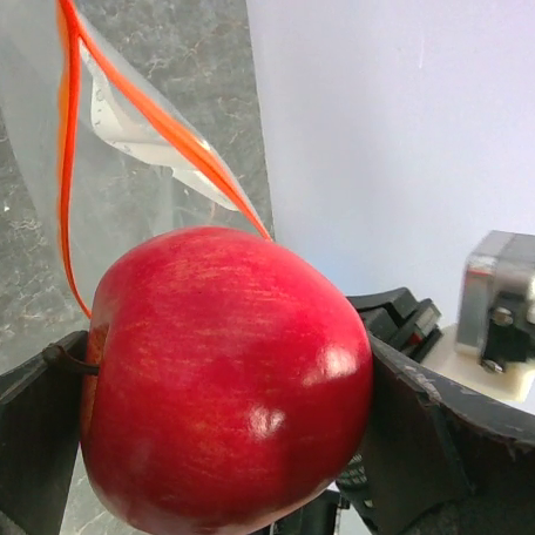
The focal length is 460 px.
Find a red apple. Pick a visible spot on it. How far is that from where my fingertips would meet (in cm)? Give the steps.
Where the fingertips would meet: pixel (218, 340), depth: about 14.9 cm
Red apple: pixel (227, 401), depth: about 9.7 cm
Ahead = object depth - fingertip depth = 9.7 - 14.9 = -5.2 cm
Right of the fingertips: about 0.3 cm
Down from the fingertips: about 0.6 cm
Straight-line distance = sqrt(ahead^2 + right^2 + down^2) = sqrt((-5.2)^2 + 0.3^2 + 0.6^2) = 5.2 cm
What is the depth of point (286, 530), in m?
0.46
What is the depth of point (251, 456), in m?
0.10
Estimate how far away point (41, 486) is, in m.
0.10
